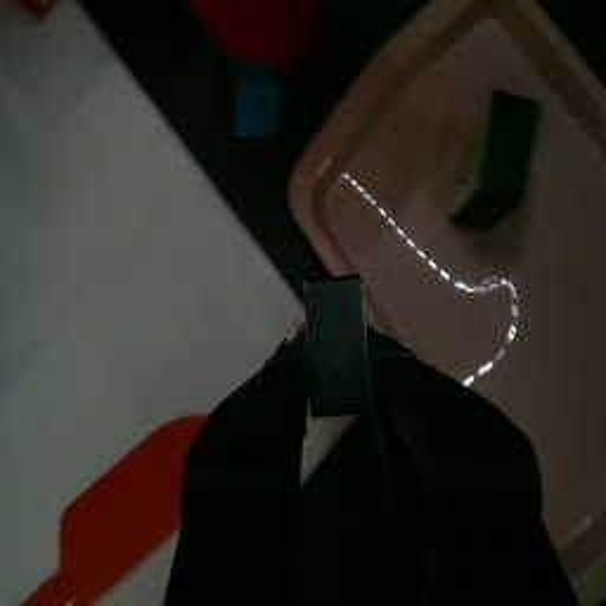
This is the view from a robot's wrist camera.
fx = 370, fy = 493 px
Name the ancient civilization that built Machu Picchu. The Inca civilization built Machu Picchu.
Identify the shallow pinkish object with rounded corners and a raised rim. A tray.
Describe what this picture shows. In a dimly lit scene, a dark gripper holds a block over a white surface and a pinkish tray, with another block in the tray and a red flat-bladed utensil on the white surface.
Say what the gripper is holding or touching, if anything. It is holding a dark green rectangular block.
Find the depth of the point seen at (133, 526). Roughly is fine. about 0.19 metres
